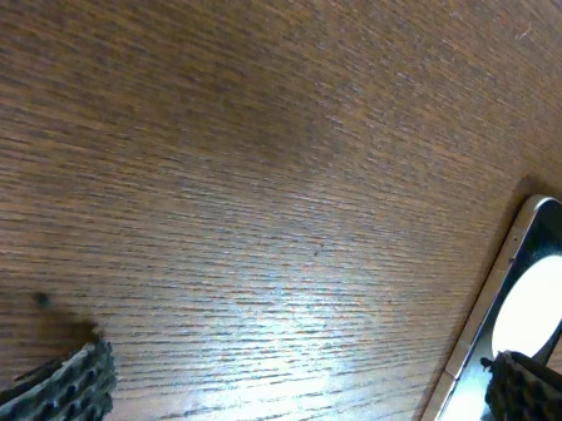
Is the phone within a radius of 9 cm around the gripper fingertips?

No

